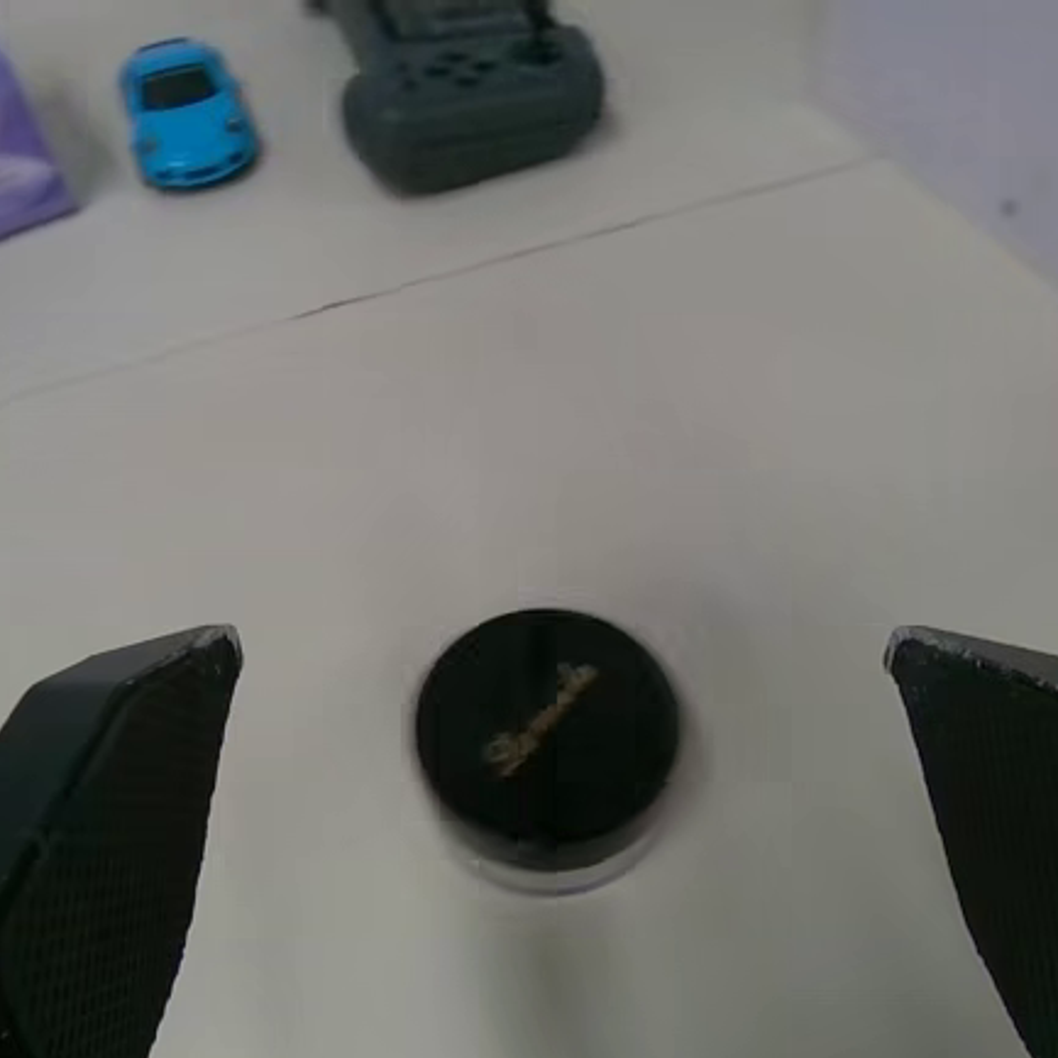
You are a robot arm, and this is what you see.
Quick check: width of the compact?
roughly 46 mm

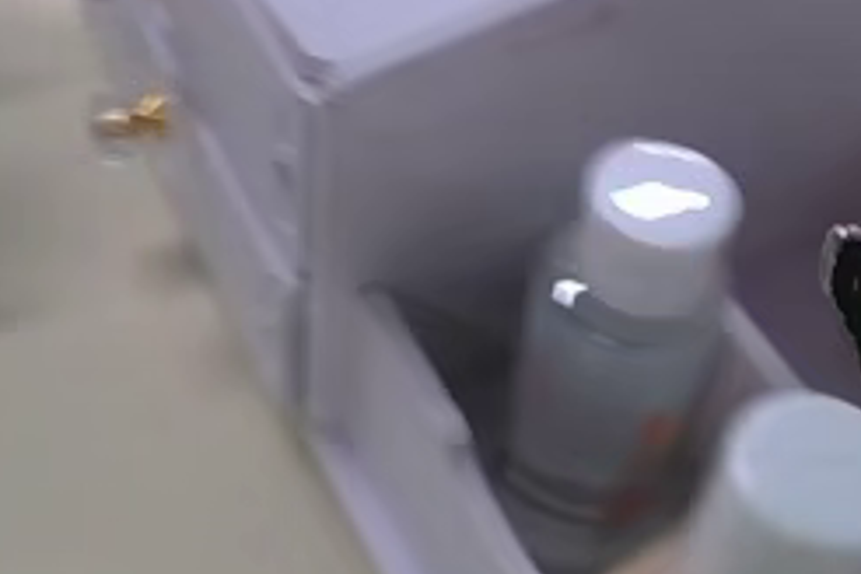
Quick check: width of the white cap at x=666, y=208?
roughly 22 mm

